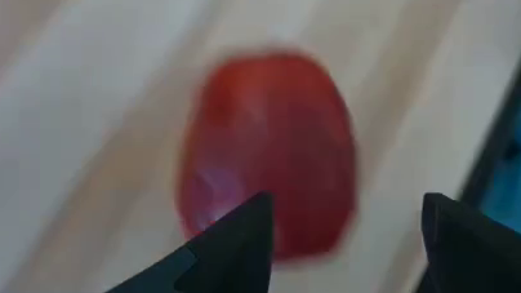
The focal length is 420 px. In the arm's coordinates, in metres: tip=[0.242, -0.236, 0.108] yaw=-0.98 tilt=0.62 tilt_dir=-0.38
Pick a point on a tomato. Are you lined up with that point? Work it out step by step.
Tomato: pixel (270, 138)
Going straight down, the gripper lands at: (290, 192)
Offset right in the picture ≈ -0.007 m
Offset up in the picture ≈ 0.018 m
Picture right, in the arm's axes = (cos(yaw), sin(yaw)) = (cos(-0.98), sin(-0.98)) = (0.557, -0.830)
Picture up, in the arm's axes = (-sin(yaw), cos(yaw)) = (0.830, 0.557)
Move = offset right × picture right + offset up × picture up = -0.007 × (0.557, -0.830) + 0.018 × (0.830, 0.557) = (0.011, 0.016) m
Target = tip + move = (0.242, -0.236) + (0.011, 0.016) = (0.253, -0.220) m
Length of the move = √(0.011² + 0.016²) = 0.019 m
Lined up (within 0.02 m)? 0.019 < 0.02, so yes
